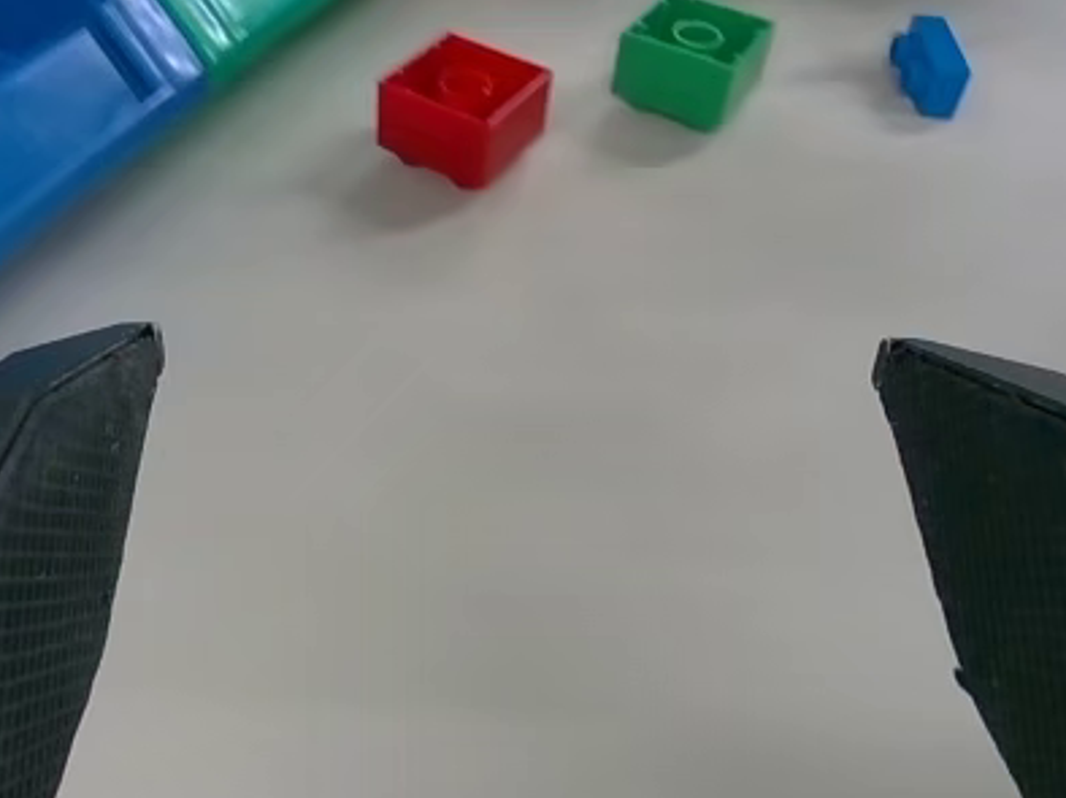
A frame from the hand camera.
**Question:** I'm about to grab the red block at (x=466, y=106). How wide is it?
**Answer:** I'd say 37 mm.

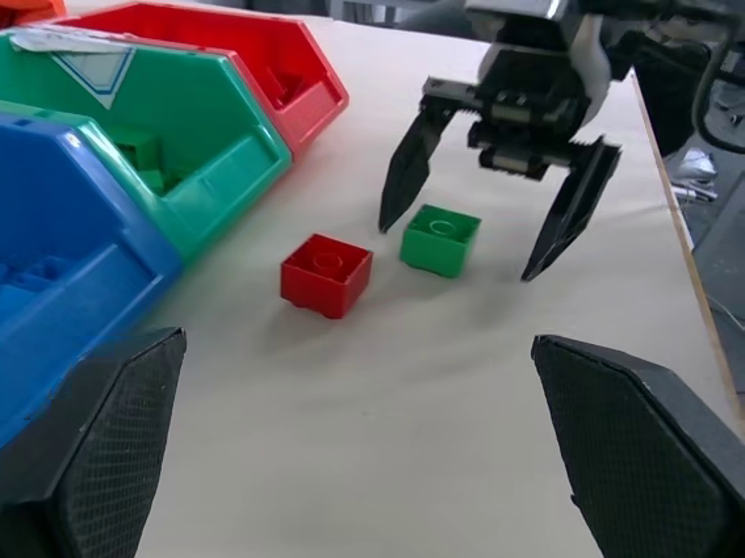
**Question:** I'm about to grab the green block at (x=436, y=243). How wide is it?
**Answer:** I'd say 31 mm.

